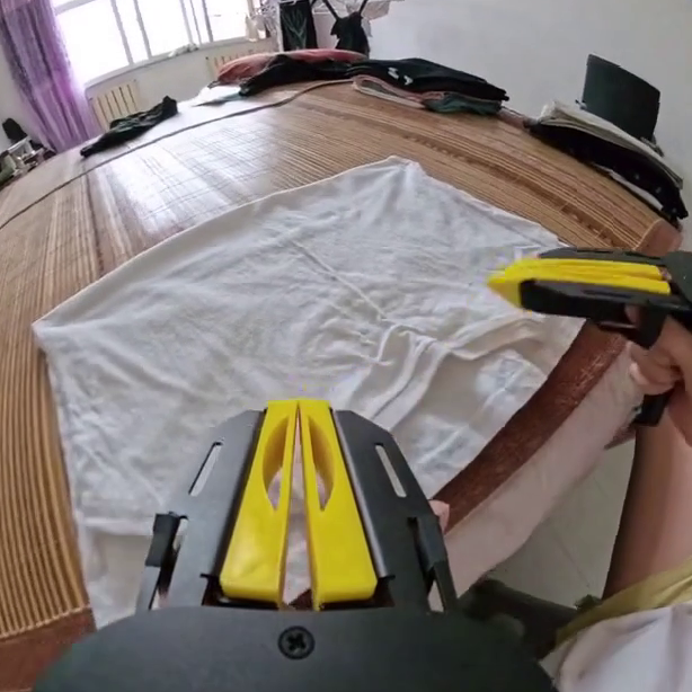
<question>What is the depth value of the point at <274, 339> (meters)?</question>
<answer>0.293m</answer>
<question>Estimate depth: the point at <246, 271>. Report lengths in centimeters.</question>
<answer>35.3cm</answer>
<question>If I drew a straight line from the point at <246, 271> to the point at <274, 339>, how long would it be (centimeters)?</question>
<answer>11.1cm</answer>
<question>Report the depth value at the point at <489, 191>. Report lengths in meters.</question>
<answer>0.516m</answer>
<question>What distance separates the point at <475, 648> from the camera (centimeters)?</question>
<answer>3.9cm</answer>
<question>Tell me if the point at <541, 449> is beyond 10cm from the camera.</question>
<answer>Yes</answer>
